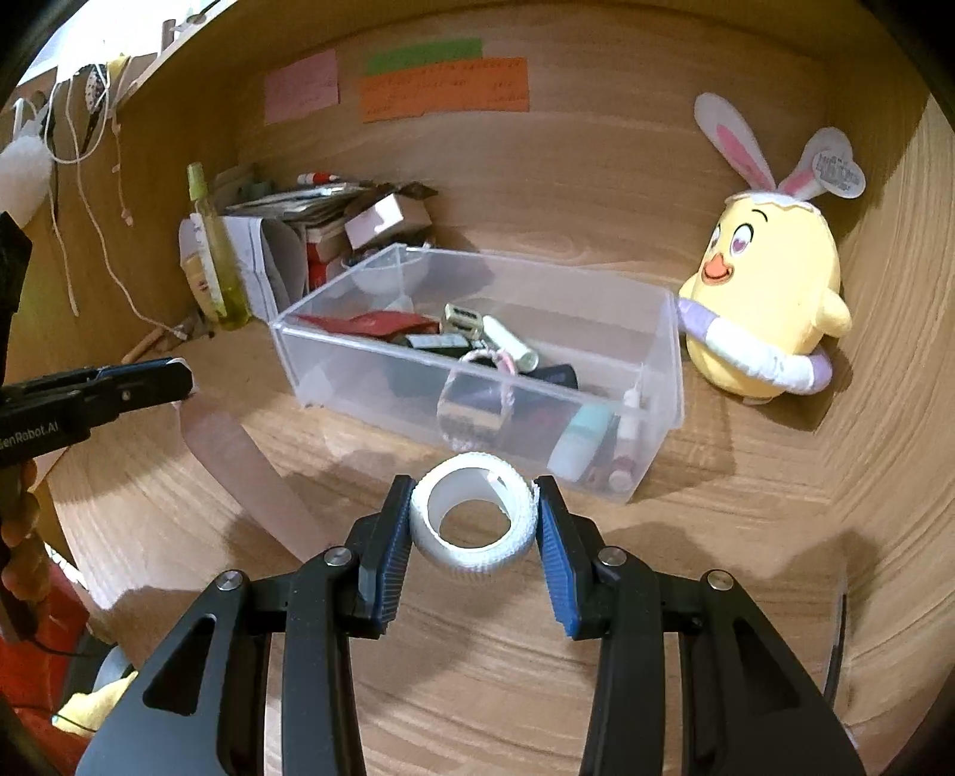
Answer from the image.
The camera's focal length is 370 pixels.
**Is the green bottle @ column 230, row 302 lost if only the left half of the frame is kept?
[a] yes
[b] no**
b

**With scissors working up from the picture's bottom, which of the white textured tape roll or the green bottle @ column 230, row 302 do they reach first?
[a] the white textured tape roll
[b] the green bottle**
a

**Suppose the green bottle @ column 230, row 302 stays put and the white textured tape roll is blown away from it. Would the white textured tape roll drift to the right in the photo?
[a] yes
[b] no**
a

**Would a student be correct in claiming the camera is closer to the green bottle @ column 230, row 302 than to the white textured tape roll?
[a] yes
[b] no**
b

